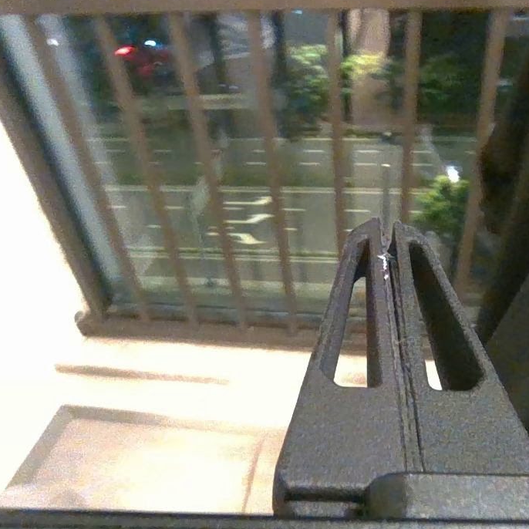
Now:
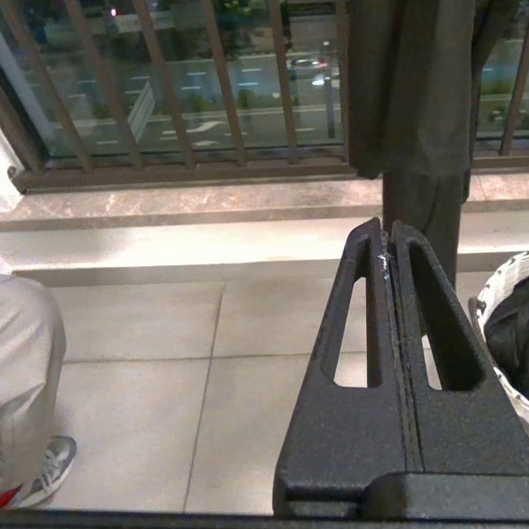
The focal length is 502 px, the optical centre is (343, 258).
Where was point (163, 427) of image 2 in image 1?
out of view
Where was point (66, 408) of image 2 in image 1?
out of view
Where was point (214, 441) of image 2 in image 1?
out of view
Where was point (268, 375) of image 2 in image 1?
out of view
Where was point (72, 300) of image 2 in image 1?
[113, 437]
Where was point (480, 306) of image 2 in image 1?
out of view
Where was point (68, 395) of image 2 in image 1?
out of view
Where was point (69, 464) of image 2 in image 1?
out of view
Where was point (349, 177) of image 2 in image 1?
hidden
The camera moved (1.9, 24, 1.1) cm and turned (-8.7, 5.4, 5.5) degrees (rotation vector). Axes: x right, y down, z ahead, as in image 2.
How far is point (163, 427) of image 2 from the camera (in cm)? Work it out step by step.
In image 1: out of view, so can't triangulate
Depth ≈ 111.4 cm
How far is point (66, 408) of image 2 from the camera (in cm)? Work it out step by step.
In image 1: out of view, so can't triangulate
Depth ≈ 115.6 cm
